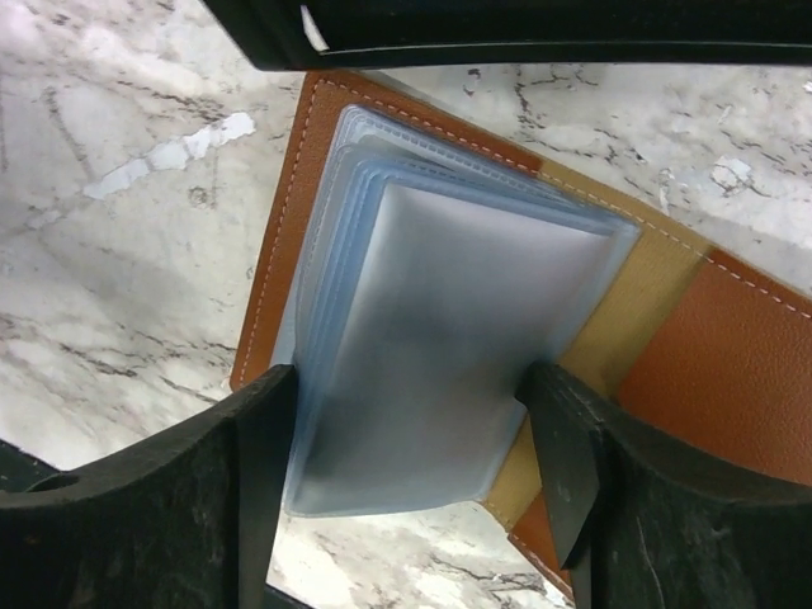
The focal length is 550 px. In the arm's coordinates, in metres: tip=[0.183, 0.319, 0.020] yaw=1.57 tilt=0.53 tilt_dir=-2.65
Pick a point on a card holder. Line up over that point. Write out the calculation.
Card holder: pixel (787, 382)
Where the gripper would land: (415, 375)
Gap right in the picture ≈ 0.091 m
Gap up in the picture ≈ 0.008 m
Picture right, in the arm's axes = (cos(yaw), sin(yaw)) = (cos(1.57), sin(1.57)) = (0.001, 1.000)
Picture up, in the arm's axes = (-sin(yaw), cos(yaw)) = (-1.000, 0.001)
Move = gap right × picture right + gap up × picture up = 0.091 × (0.001, 1.000) + 0.008 × (-1.000, 0.001) = (-0.008, 0.091) m
Goal = tip + move = (0.183, 0.319) + (-0.008, 0.091) = (0.175, 0.410) m
Length of the move = √((-0.008)² + 0.091²) = 0.091 m
Already lined up (within 0.02 m)? 0.091 ≥ 0.02, so no
